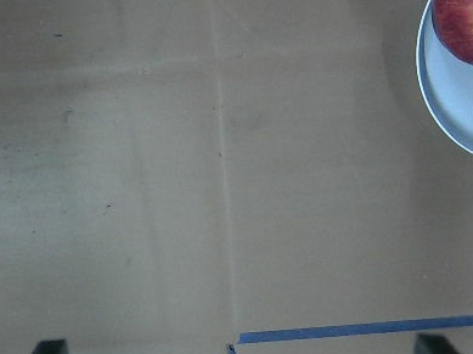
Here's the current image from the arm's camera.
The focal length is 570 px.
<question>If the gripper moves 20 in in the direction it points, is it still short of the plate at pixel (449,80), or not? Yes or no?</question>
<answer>no</answer>
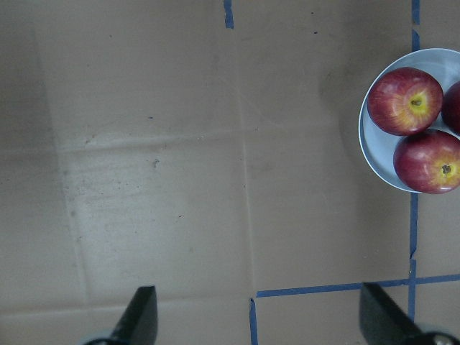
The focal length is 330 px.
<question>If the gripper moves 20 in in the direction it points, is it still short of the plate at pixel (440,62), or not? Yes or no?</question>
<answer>no</answer>
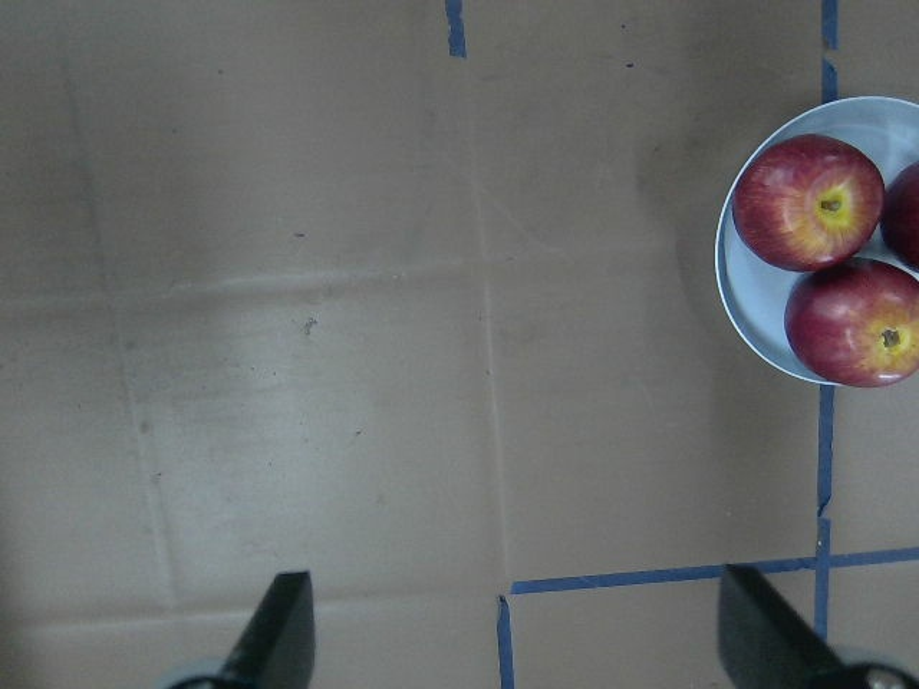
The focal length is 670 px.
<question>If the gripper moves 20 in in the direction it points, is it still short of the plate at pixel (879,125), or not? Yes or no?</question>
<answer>no</answer>
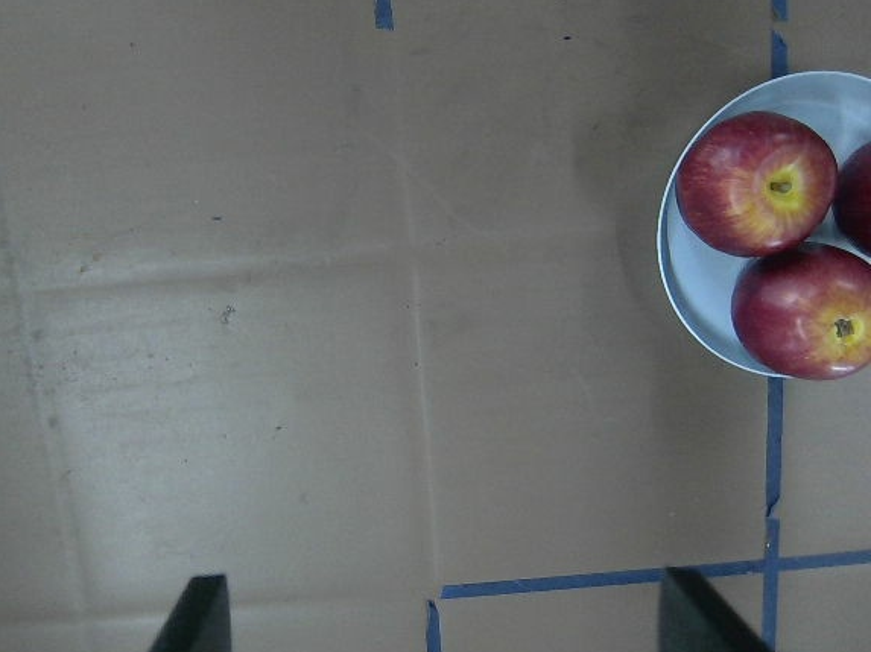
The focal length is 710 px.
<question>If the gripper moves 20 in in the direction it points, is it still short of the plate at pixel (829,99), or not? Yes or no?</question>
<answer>no</answer>
